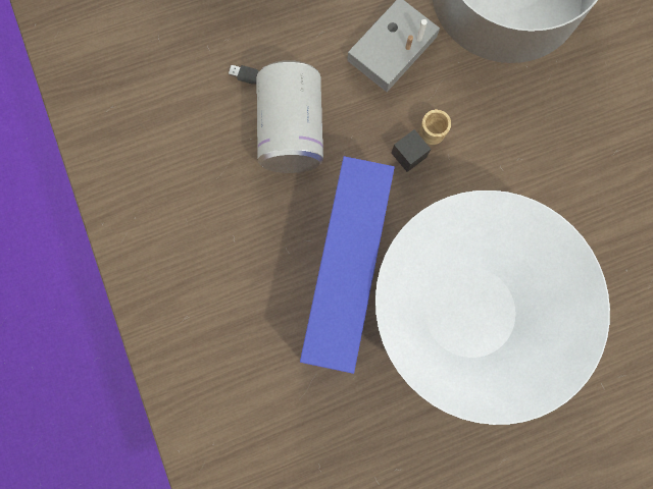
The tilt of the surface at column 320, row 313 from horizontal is 0°.
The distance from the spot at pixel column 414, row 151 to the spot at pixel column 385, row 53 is 13.0 centimeters.
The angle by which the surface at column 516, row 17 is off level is 0°.
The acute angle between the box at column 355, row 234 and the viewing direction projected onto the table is 10°.
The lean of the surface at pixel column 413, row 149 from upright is 90°.
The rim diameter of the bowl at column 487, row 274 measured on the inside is 22.8 centimeters.
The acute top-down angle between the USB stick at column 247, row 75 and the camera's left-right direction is 16°.
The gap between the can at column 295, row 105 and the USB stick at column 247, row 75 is 1.6 centimeters.
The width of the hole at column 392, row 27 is 1.3 centimeters.
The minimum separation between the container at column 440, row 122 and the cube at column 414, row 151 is 0.8 centimeters.
